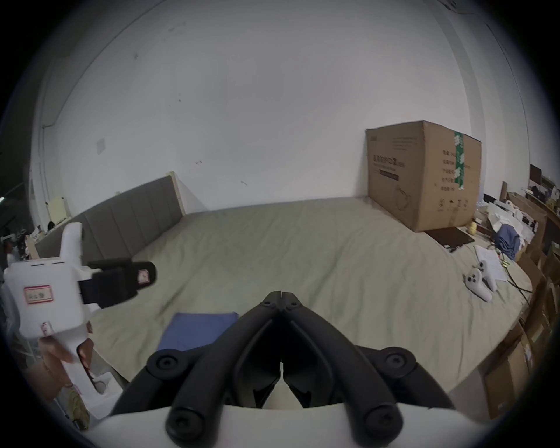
Q1. In terms of distance to the camera, which is greater: the spot at [236, 233] or the spot at [163, 110]?
A1. spot at [163, 110]

Q2. In terms of distance to the camera, which is greater: the spot at [406, 312] or the spot at [170, 248]?
A2. spot at [170, 248]

Q3. If I'm looking through this camera, how far away is the spot at [265, 210] in meters?
A3. 1.069

Q4. What depth would a depth sensor at the camera report for the spot at [193, 190] in meters?
A4. 1.208

Q5. what is distance of the spot at [292, 148] to the camera
[meters]
A5. 1.052

Q6. Kindly provide the distance between the spot at [292, 148] and the spot at [193, 190]. [meters]
A6. 0.830

Q7. What is the true 3D distance from the spot at [236, 233] to the spot at [170, 248] in meters?
A7. 0.363

Q8. Estimate how far the spot at [406, 312] lies from the spot at [265, 210] in the physical scene. [meters]
A8. 0.929

